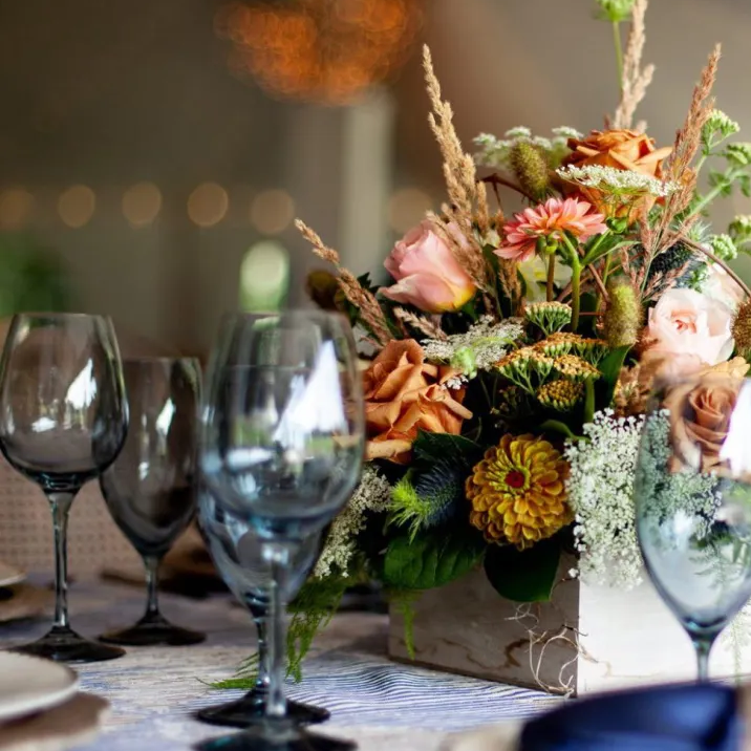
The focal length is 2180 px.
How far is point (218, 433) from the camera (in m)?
1.05
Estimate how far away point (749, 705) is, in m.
0.92
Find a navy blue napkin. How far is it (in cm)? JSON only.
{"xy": [709, 732], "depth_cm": 91.4}
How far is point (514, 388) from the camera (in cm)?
129.9
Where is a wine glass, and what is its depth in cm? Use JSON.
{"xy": [283, 477], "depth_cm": 104.6}
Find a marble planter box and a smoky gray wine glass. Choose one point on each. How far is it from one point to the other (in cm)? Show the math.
Marble planter box: pixel (574, 637), depth ~ 127.8 cm
Smoky gray wine glass: pixel (156, 481), depth ~ 145.7 cm
Offset in the image plane ~ 29.7 cm
Depth offset = 145.7 - 127.8 = 17.9 cm
Straight-line distance = sqrt(offset in the image plane**2 + depth offset**2) = sqrt(29.7**2 + 17.9**2) = 34.7 cm
